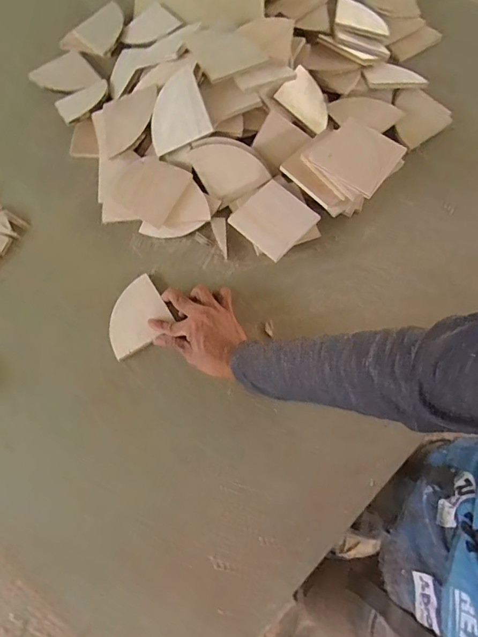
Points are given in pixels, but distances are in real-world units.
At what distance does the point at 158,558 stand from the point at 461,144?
2.631ft

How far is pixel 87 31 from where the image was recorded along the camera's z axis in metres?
0.801

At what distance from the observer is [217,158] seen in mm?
658

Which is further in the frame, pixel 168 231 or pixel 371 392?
pixel 168 231

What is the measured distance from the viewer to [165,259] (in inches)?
26.22

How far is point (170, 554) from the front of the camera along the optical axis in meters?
0.540

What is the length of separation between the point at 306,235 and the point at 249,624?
1.682ft

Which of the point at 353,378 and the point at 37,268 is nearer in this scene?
the point at 353,378

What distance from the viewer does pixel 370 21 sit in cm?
78.4

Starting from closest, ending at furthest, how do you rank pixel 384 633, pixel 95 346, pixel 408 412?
pixel 408 412
pixel 384 633
pixel 95 346

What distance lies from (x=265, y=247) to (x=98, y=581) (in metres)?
0.493

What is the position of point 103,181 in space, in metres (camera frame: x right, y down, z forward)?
(-0.210, -0.213, 0.667)

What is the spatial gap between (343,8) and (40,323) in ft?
2.503

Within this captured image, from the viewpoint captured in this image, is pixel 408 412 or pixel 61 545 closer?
pixel 408 412

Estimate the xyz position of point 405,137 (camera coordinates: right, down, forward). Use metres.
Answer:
(0.276, -0.301, 0.716)

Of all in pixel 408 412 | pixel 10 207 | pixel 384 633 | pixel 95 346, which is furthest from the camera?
pixel 10 207

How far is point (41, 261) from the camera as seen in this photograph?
0.671m

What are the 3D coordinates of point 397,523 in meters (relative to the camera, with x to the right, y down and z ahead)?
(0.191, 0.246, 0.518)

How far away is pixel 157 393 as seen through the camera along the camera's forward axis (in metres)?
0.599

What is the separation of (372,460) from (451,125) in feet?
1.877

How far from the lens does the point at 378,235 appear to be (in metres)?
0.672

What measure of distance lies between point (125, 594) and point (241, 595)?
0.143 meters

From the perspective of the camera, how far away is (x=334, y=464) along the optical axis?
1.870 feet
